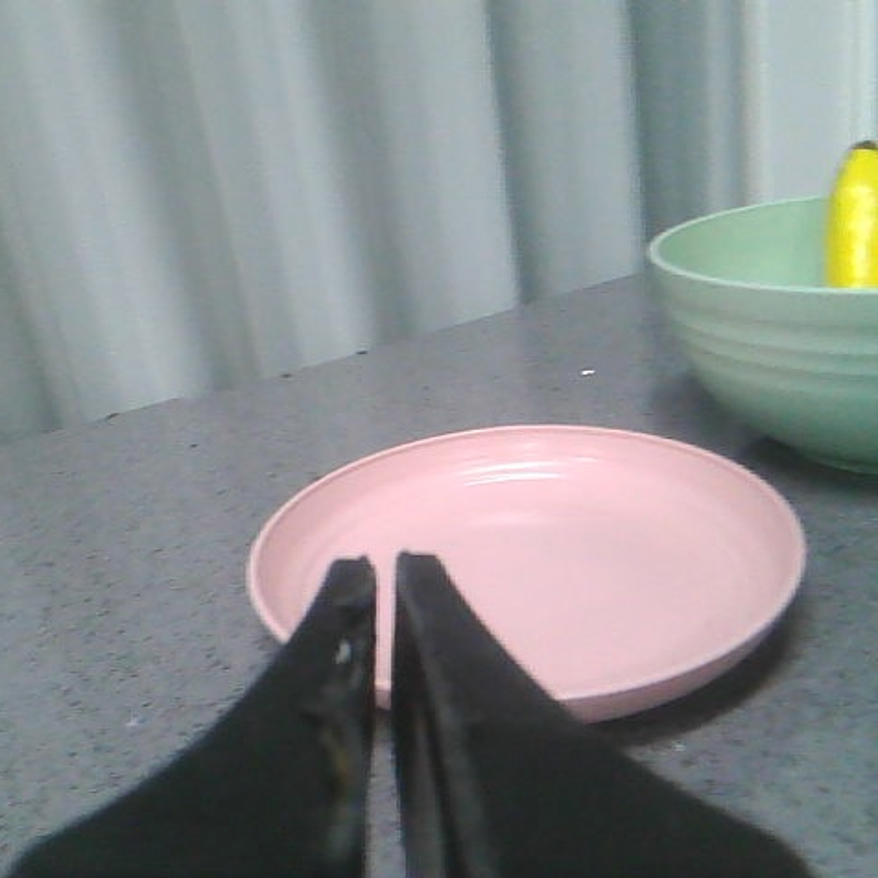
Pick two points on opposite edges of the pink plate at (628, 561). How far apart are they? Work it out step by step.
Actual span ≈ 19.1 cm
Edge pixels: (254, 549), (795, 588)
Apparent span = sqrt((795 - 254)^2 + (588 - 549)^2) = 542 px
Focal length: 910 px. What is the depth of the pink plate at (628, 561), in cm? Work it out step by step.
Distance = focal length * actual span / apparent span = 910 * 19.1 / 542 = 32.1 cm
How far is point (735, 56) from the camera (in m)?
0.78
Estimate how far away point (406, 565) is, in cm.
10.9
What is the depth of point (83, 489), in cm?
51.1
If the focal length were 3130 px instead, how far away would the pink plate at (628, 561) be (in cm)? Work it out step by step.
Distance = focal length * actual span / apparent span = 3130 * 19.1 / 542 = 110.3 cm
